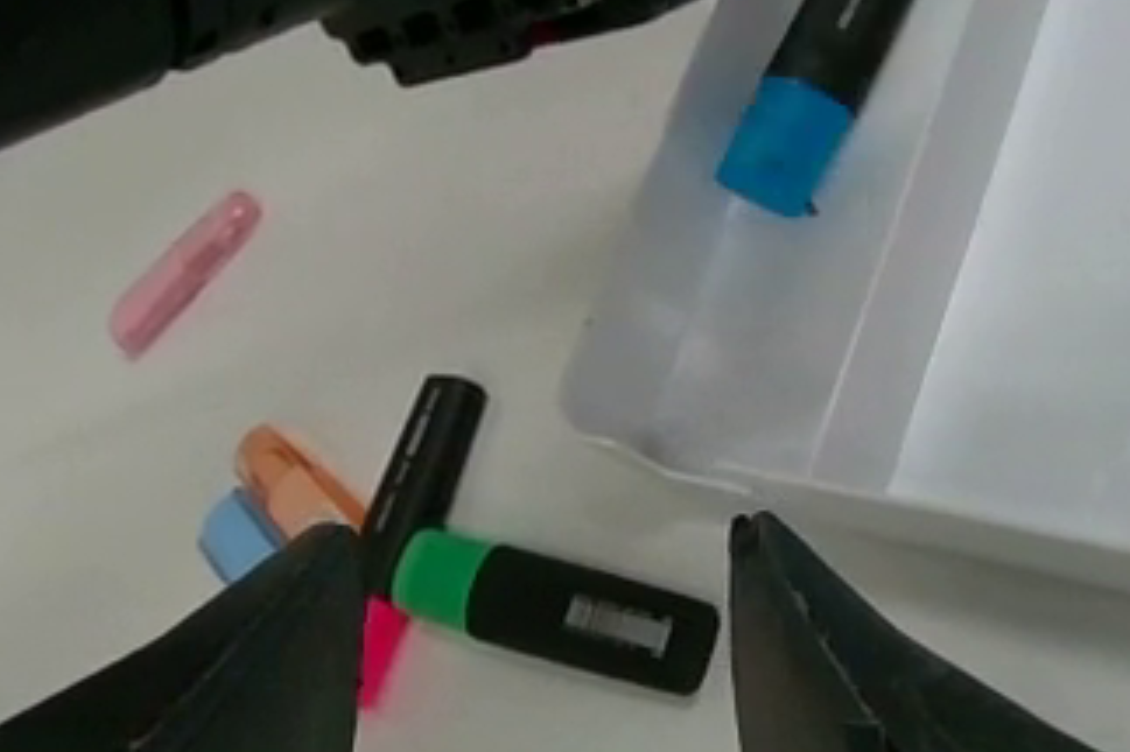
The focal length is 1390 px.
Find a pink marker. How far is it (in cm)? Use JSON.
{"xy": [421, 470], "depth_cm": 41.9}
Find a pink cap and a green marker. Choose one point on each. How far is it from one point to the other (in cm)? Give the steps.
Pink cap: at (190, 274), depth ≈ 56.6 cm
Green marker: at (551, 613), depth ≈ 36.2 cm
Difference in the image plane ≈ 18.5 cm
Depth difference = 56.6 - 36.2 = 20.4 cm
Total distance = sqrt(difference in the image plane^2 + depth difference^2) = sqrt(18.5^2 + 20.4^2) = 27.5 cm
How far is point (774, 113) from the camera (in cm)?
37.6
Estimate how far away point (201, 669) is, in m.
0.100
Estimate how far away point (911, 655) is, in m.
0.101
